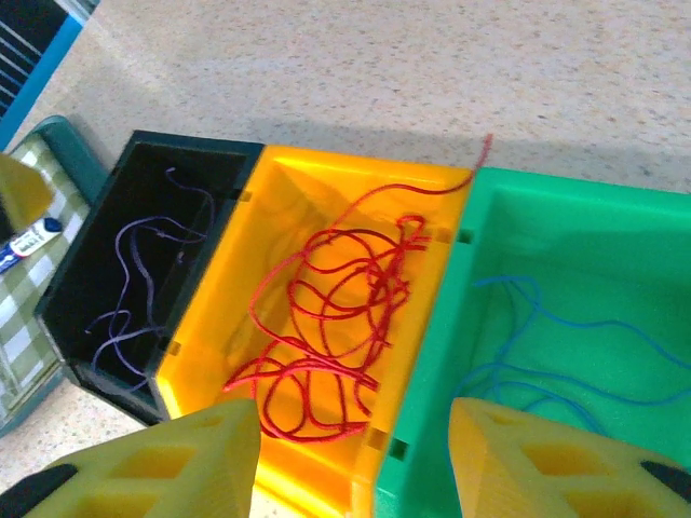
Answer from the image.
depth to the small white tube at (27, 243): 392 millimetres
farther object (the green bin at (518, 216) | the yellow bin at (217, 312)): The yellow bin
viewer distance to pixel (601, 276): 218 millimetres
